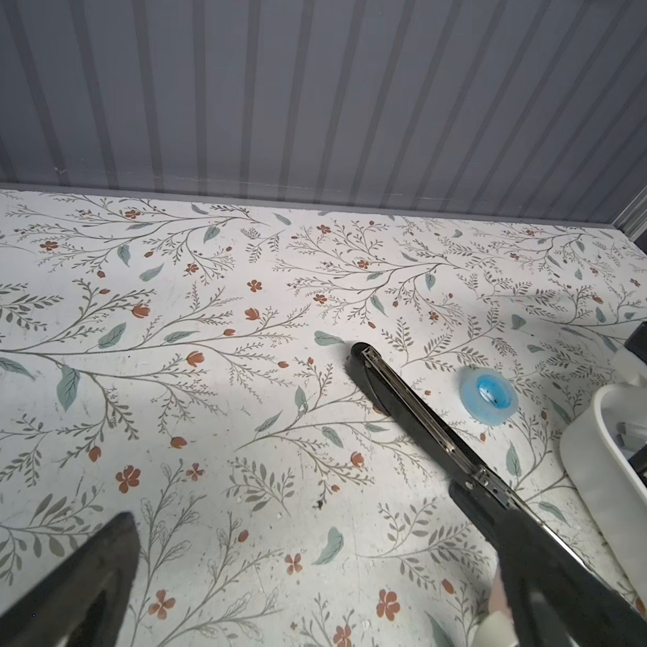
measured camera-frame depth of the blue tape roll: 0.375 m
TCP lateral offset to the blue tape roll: right 0.179 m
